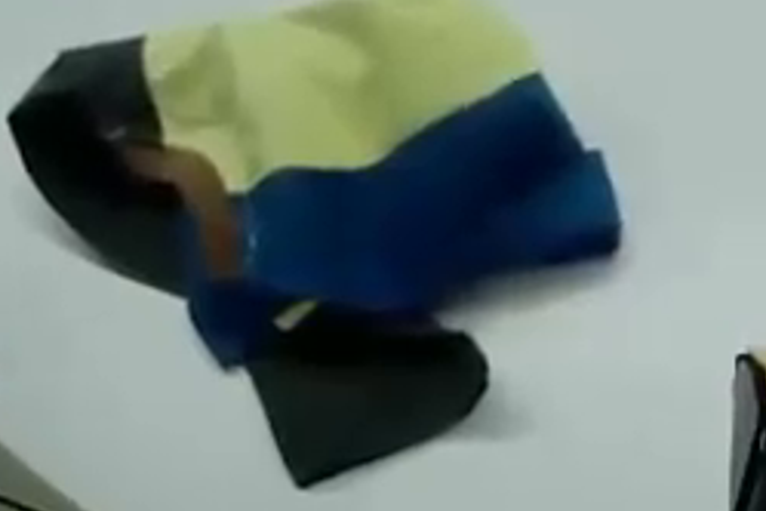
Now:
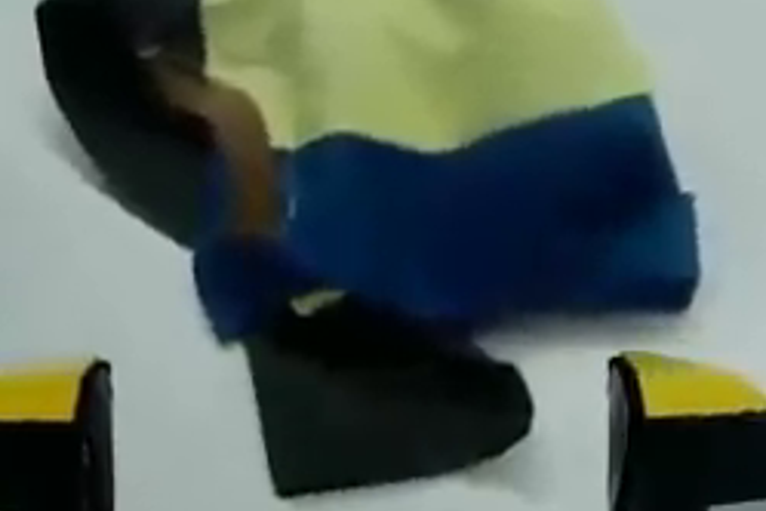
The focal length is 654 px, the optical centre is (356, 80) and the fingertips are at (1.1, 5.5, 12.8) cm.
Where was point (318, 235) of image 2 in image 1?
[281, 259]
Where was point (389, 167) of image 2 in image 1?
[327, 189]
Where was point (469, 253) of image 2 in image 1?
[409, 246]
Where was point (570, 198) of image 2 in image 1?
[486, 178]
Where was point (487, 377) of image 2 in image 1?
[445, 347]
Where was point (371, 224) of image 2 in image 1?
[323, 240]
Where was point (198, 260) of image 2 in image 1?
[191, 304]
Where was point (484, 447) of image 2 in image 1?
[458, 408]
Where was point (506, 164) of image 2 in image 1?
[423, 163]
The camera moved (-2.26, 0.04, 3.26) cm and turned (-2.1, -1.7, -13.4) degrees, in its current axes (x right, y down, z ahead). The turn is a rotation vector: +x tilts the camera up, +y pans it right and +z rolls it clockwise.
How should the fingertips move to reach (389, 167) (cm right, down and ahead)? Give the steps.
Same point in image 1: (327, 189)
Lens distortion: small
Without the rotation = (327, 189) rotated by (2.1, 1.7, 13.4) degrees = (325, 157)
Disparity in x = 325 - 389 = -64 px
Pixels from centre = 325 - 356 = -31 px
Depth = (focal length × move right - pixels from centre × move ahead) / disparity = (654 × (-2.26) - (-31) × 3.26) / (-64) = (-1478.04 - (-101.06)) / (-64) = -1376.98 / (-64) = 21.5 cm
Right of the camera = (x - centre x) × depth / focal length = (389 - 356) × 21.5 / 654 = 1.1 cm
Down from the camera = (y - centre y) × depth / focal length = (167 - 80) × 21.5 / 654 = 2.9 cm
From the fingertips = (right, down, depth) - fingertips = (1.1, 2.9, 21.5) - (1.1, 5.5, 12.8) = (0.0, -2.6, 8.7) cm
Would the fingertips close on that exact spot? no
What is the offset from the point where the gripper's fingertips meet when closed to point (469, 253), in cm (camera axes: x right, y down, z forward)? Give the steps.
Same point in image 1: (409, 246)
Lens distortion: small
Without the rotation = (409, 246) rotated by (2.1, 1.7, 13.4) degrees = (391, 231)
Disparity in x = 391 - 469 = -78 px
Pixels from centre = 391 - 356 = 35 px
Depth = (focal length × move right - pixels from centre × move ahead) / disparity = (654 × (-2.26) - 35 × 3.26) / (-78) = (-1478.04 - 114.1) / (-78) = -1592.14 / (-78) = 20.4 cm
Right of the camera ≈ 3.7 cm
Down from the camera ≈ 5.6 cm
From the fingertips = (right, down, depth) - fingertips = (3.7, 5.6, 20.4) - (1.1, 5.5, 12.8) = (2.6, 0.1, 7.6) cm
Would the fingertips close on that exact spot? no
